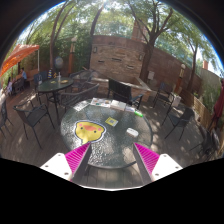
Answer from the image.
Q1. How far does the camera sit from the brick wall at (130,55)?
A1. 356.3 cm

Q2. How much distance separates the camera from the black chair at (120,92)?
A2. 144.3 cm

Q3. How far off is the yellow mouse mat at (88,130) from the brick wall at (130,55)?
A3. 425.9 cm

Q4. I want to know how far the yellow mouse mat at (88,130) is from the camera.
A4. 61.5 cm

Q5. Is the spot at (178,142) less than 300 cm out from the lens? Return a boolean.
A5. true

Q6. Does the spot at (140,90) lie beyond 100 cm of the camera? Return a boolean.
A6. true

